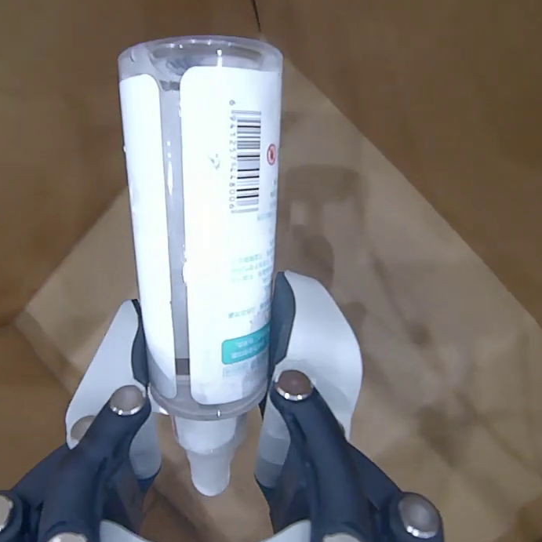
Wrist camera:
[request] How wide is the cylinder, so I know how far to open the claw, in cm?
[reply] 3.5
